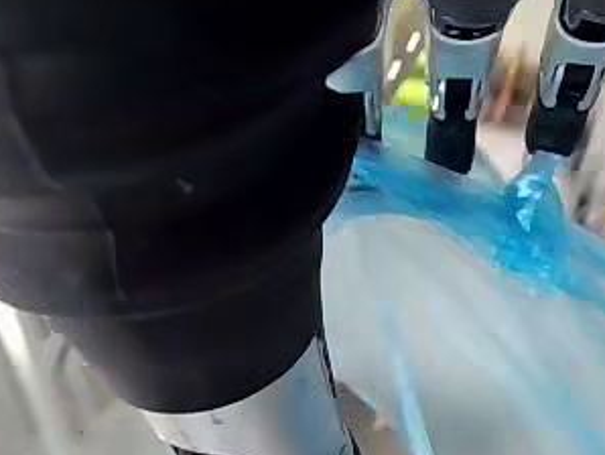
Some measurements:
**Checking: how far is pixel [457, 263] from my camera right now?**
Approximately 17.5 cm.

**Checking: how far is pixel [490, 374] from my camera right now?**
Approximately 17.0 cm.

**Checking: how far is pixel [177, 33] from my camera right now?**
Approximately 4.6 cm.

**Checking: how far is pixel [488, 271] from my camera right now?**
Approximately 17.2 cm.

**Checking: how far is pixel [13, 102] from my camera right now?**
Approximately 7.5 cm.

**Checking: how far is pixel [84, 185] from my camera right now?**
Approximately 5.1 cm.

